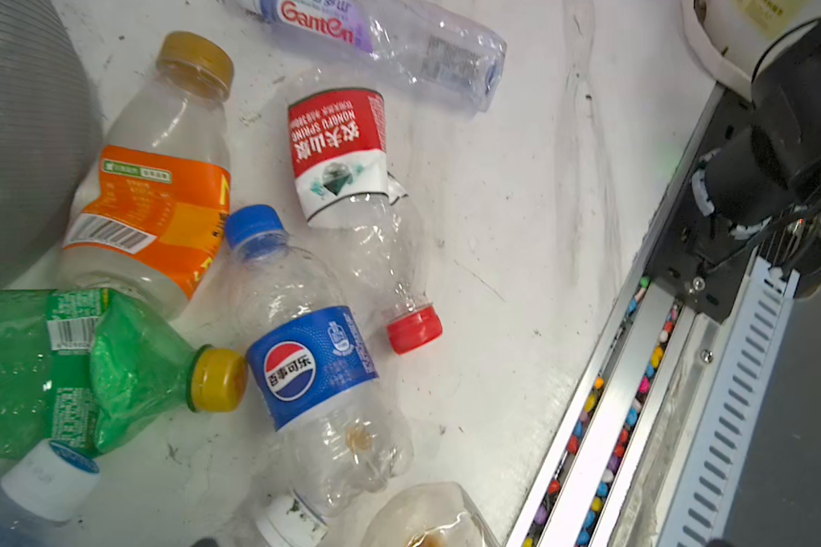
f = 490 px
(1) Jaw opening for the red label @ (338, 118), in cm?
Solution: 3.6
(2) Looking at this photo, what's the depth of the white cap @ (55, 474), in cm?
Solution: 21.0
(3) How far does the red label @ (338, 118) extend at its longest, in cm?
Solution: 5.6
